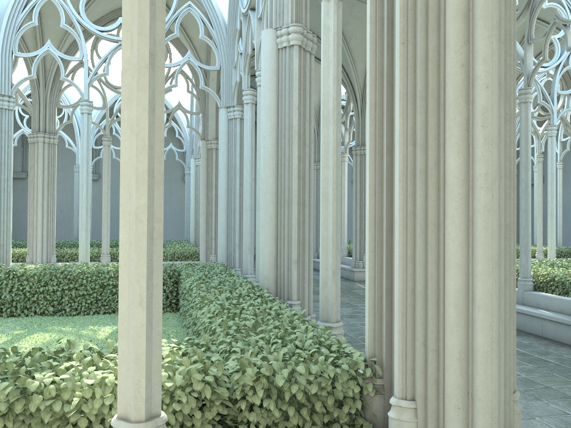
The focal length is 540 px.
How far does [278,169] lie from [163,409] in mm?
3990

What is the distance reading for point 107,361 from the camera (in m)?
3.07

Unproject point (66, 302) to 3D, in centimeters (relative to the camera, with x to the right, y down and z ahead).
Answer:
(-379, 154, 935)

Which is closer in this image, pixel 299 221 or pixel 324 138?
pixel 324 138

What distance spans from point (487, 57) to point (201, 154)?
1337 cm

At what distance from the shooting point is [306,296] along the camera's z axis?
6.61 m

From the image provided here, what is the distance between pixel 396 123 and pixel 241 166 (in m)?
8.21

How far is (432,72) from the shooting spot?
281 centimetres

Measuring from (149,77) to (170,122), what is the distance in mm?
13375

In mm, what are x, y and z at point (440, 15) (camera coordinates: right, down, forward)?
(799, -1021, 2807)

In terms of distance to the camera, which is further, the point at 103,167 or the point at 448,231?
the point at 103,167

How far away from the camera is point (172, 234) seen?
91.1ft

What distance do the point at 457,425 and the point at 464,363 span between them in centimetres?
31

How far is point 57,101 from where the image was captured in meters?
14.8

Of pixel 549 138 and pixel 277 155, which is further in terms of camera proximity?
pixel 549 138

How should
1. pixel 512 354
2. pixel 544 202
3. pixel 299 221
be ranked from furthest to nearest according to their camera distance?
pixel 544 202 > pixel 299 221 > pixel 512 354

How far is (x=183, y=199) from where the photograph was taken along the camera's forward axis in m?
27.9

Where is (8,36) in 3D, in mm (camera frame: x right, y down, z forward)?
(-5178, -3325, 10101)

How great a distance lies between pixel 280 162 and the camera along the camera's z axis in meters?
6.53

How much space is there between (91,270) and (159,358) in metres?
7.45

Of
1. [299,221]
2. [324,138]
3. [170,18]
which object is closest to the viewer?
[324,138]

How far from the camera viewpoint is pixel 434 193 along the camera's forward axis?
2801 mm

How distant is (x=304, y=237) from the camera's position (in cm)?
658
